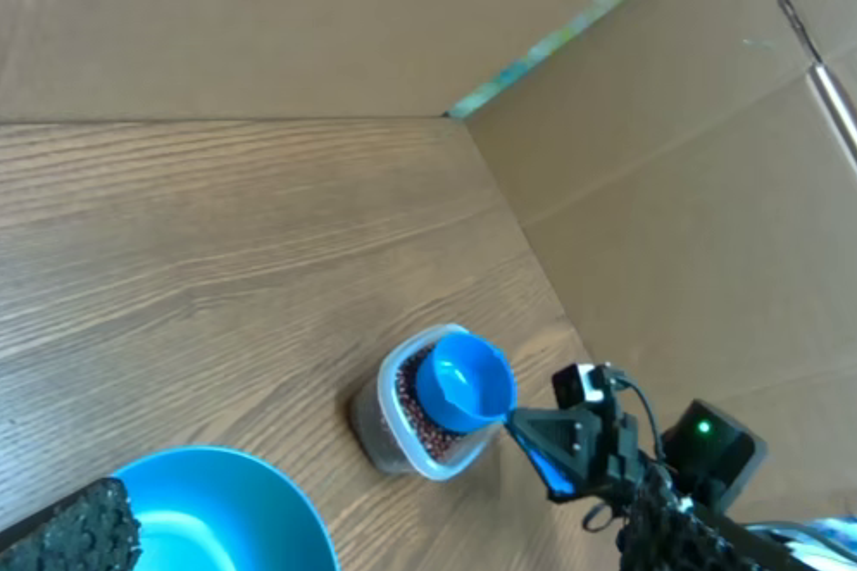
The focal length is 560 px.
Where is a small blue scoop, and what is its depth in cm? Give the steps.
Position in the image: (464, 373)
Opposite edges: (447, 337), (480, 426)
Size in the image = √((480 - 447)² + (426 - 337)²) = 95 px
Actual size ≈ 8.7 cm
Distance from the camera = focal length × actual size / size in the image = 560 × 8.7 / 95 = 51.3 cm
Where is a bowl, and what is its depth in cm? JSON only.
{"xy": [238, 563], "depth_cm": 34.4}
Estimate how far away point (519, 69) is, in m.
0.881
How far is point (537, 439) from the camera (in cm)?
49.0
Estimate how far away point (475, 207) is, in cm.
86.3
